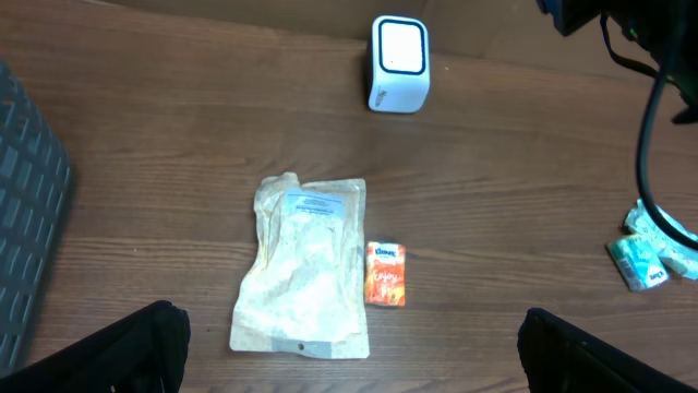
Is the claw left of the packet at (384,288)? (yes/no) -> Yes
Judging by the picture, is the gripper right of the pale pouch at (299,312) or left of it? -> Right
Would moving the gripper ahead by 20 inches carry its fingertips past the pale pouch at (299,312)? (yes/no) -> Yes
